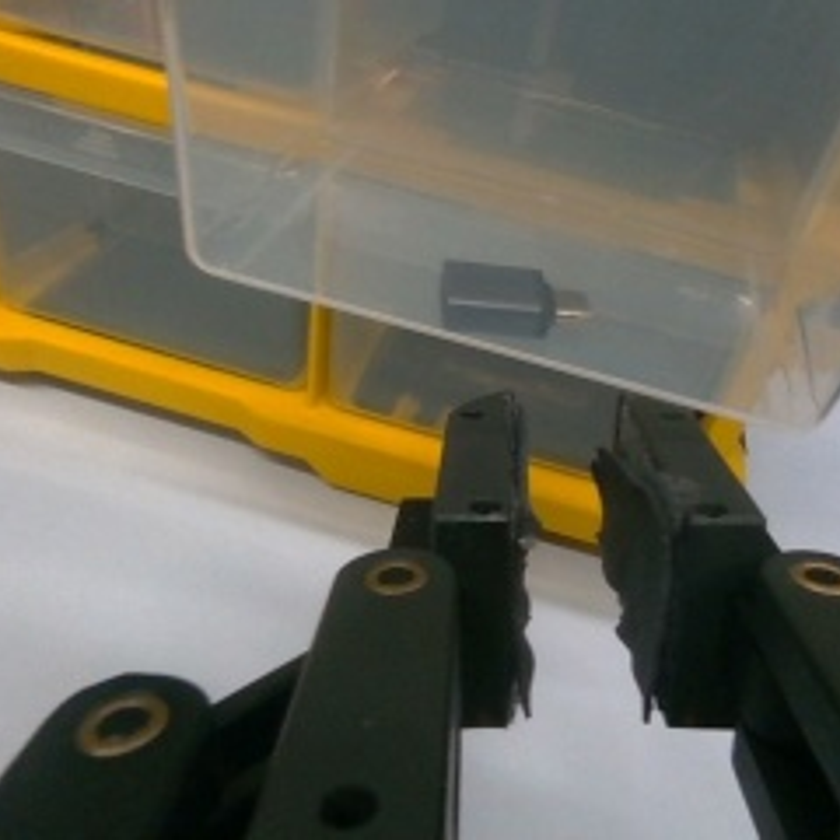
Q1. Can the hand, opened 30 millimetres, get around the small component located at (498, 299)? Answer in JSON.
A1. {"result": true}

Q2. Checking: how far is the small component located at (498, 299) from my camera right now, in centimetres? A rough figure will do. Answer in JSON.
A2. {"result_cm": 13}

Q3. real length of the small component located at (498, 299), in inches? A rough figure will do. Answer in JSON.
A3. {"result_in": 1}

